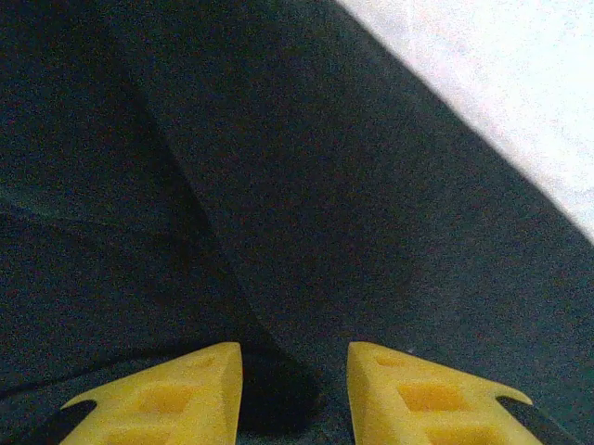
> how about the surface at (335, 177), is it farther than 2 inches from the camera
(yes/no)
yes
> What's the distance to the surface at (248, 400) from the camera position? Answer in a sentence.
Its depth is about 5.5 inches.
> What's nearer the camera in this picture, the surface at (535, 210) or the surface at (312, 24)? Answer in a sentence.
The surface at (312, 24) sits closer.
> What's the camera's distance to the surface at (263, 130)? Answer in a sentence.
The surface at (263, 130) sits about 4.1 inches away.
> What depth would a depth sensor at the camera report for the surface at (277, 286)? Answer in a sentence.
The depth is 4.9 inches.
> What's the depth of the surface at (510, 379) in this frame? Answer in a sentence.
It's about 6.8 inches away.
